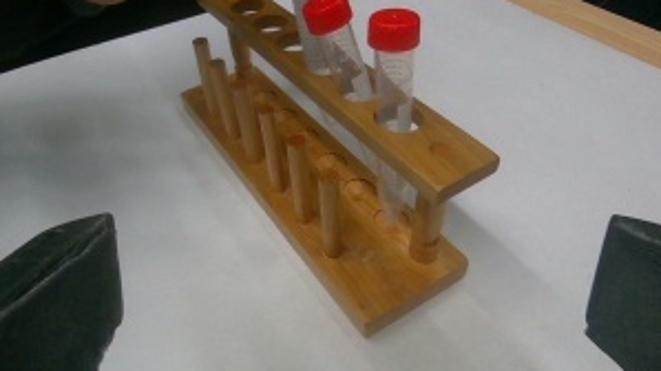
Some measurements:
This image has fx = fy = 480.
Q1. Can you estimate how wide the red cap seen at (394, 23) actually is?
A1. 1.9 centimeters.

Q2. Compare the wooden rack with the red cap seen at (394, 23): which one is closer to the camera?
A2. The red cap.

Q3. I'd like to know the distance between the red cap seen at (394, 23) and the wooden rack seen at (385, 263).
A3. 12.0 centimeters.

